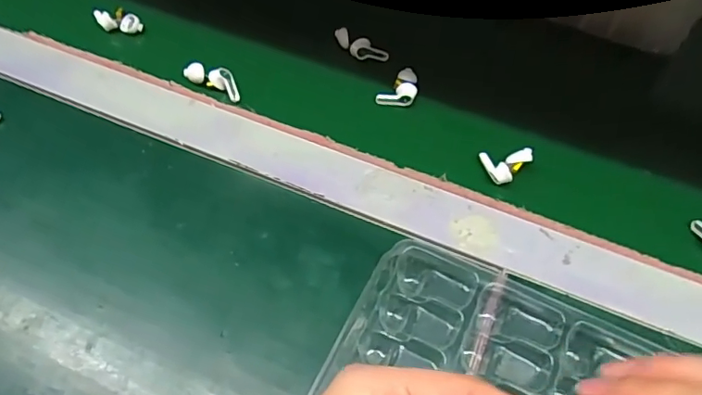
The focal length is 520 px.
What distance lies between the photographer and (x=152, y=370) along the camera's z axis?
0.950 feet

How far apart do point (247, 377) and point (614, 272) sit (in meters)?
0.230

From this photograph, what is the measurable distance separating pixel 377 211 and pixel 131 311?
16.1cm

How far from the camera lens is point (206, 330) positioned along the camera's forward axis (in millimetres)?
302

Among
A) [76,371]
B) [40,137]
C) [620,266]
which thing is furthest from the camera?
[40,137]

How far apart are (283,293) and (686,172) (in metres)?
1.421

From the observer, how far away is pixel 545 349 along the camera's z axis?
0.275m

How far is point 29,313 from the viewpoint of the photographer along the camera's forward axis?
0.301 metres

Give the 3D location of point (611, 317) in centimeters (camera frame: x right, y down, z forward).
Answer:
(15.3, 7.1, 30.8)

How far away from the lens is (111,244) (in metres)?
0.326

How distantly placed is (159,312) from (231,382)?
0.200ft

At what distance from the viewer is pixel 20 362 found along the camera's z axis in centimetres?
28.8

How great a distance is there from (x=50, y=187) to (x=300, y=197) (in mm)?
169

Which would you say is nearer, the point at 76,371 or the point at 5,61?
the point at 76,371

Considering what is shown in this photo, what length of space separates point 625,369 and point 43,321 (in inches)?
11.64

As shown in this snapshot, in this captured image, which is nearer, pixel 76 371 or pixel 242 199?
pixel 76 371

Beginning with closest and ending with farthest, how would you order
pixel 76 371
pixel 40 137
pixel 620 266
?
pixel 76 371 → pixel 620 266 → pixel 40 137

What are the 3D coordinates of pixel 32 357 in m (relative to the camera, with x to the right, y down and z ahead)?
(-0.175, 0.088, 0.289)

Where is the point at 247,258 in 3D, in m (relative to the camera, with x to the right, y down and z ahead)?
(-0.064, 0.038, 0.324)

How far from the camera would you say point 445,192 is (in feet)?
1.160

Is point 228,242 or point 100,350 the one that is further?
point 228,242

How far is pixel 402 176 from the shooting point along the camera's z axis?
360 millimetres

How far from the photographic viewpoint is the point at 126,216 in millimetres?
340
